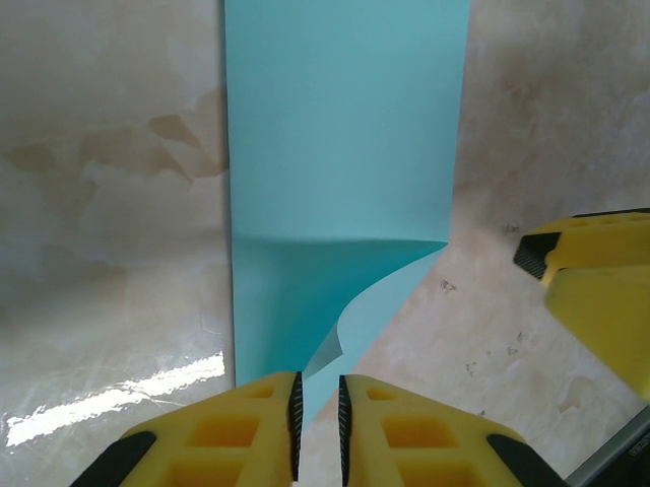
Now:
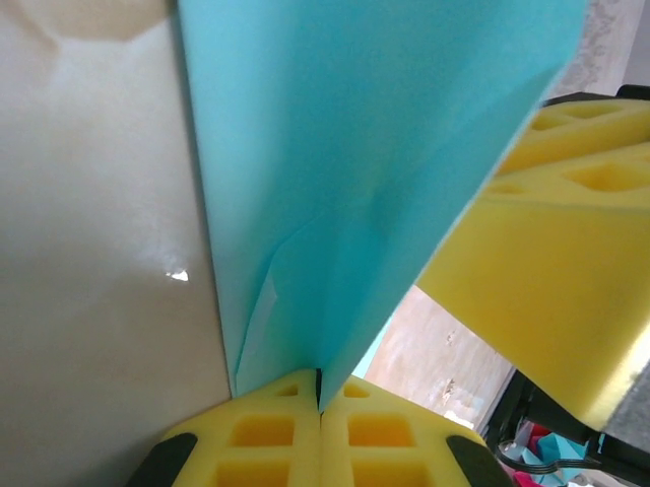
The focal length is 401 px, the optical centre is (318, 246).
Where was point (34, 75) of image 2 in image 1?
[185, 190]
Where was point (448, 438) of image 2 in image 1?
on the gripper
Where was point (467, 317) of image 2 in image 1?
moved
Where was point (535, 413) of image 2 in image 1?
out of view
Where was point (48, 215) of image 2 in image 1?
[184, 236]
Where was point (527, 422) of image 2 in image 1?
out of view
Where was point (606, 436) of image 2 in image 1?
out of view
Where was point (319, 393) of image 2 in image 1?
on the gripper
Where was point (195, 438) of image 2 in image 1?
on the gripper
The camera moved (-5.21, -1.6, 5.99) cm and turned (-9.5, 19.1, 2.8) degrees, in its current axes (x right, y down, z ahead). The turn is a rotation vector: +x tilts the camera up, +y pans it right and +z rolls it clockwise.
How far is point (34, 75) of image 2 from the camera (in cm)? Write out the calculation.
In image 1: (185, 190)
Lens distortion: small
Corrected for the turn = (185, 190) rotated by (9.5, -19.1, -2.8) degrees = (-5, 113)
Parallax in x = -5 - 34 = -39 px
Pixels from centre = -5 - 318 = -323 px
Depth = (focal length × move right - pixels from centre × move ahead) / parallax = (401 × (-5.21) - (-323) × 5.99) / (-39) = (-2089.21 - (-1934.77)) / (-39) = -154.44 / (-39) = 4.0 cm
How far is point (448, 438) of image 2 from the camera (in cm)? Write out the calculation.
In image 1: it moves with the camera, so can't triangulate
Depth by eye ≈ 6.2 cm
